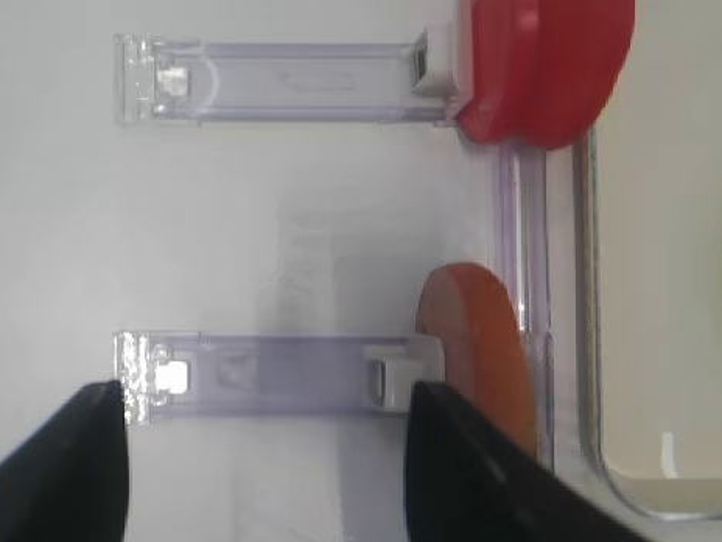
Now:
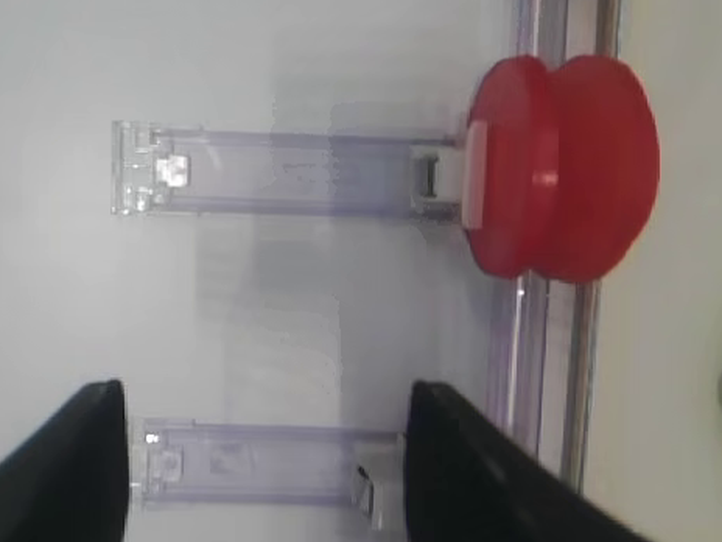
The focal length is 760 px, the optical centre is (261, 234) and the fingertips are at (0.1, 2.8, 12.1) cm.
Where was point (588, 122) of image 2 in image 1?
out of view
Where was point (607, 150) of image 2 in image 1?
out of view
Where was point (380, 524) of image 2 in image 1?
[392, 401]
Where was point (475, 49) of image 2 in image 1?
out of view
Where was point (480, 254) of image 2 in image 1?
[471, 128]
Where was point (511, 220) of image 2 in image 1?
[498, 76]
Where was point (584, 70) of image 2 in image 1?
out of view
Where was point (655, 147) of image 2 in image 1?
out of view
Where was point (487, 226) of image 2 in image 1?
[478, 96]
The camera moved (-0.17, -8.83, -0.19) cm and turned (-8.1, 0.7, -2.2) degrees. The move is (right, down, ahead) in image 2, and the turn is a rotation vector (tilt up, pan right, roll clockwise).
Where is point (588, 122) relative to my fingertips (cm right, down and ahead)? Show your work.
In image 1: out of view, so can't triangulate
Depth by eye ~ 26.5 cm
Right of the camera = (x - centre x) * depth / focal length = (588 - 261) * 26.5 / 760 = 11.4 cm
Down from the camera = (y - centre y) * depth / focal length = (122 - 234) * 26.5 / 760 = -3.9 cm
From the fingertips = (right, down, depth) - fingertips = (11.4, -3.9, 26.5) - (0.1, 2.8, 12.1) = (11.3, -6.7, 14.4) cm
Between the fingers? no
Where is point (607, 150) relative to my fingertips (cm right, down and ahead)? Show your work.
In image 1: out of view, so can't triangulate
Depth by eye ~ 25.6 cm
Right of the camera ~ 11.5 cm
Down from the camera ~ -2.8 cm
From the fingertips = (right, down, depth) - fingertips = (11.5, -2.8, 25.6) - (0.1, 2.8, 12.1) = (11.4, -5.6, 13.5) cm
Between the fingers? no
